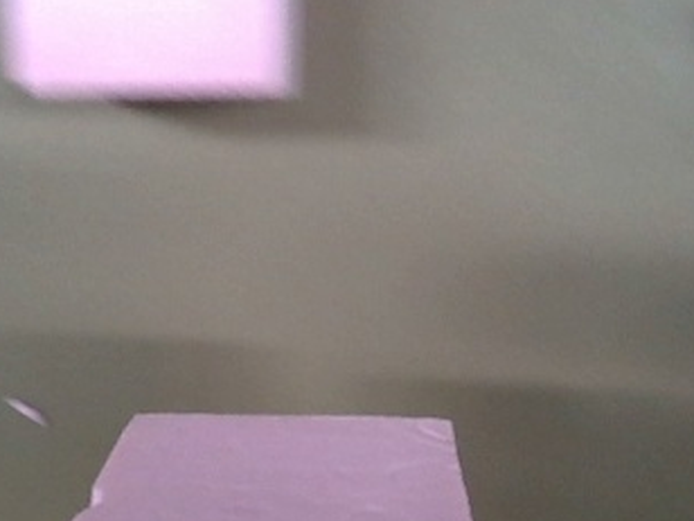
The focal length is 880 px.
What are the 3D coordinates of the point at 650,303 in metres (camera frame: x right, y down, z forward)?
(0.092, 0.013, 0.265)

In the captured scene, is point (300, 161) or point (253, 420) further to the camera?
point (300, 161)

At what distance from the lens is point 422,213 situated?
259 mm

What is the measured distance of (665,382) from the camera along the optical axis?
0.270 meters

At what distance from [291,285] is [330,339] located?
0.067 ft

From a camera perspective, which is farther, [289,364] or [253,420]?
[289,364]

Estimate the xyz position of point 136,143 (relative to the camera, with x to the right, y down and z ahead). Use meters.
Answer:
(-0.061, -0.034, 0.256)

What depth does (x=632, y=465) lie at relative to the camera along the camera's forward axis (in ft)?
0.902

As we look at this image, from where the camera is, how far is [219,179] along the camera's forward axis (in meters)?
0.258

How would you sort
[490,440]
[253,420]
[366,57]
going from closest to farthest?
[253,420], [366,57], [490,440]

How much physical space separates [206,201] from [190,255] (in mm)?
17

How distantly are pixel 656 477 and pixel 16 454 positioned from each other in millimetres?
206

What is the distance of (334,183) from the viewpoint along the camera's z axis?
0.258 meters

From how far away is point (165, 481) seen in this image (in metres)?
0.142

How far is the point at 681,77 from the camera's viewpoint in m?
0.252

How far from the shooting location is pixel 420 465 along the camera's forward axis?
0.484 feet

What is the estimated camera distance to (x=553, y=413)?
0.272 metres

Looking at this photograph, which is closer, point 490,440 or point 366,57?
point 366,57

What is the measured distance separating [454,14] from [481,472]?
13.9 cm

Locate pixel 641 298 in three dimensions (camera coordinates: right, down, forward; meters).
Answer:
(0.089, 0.012, 0.264)

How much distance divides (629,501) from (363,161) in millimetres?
139

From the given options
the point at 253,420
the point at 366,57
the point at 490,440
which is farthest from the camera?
the point at 490,440

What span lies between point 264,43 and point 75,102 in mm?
87
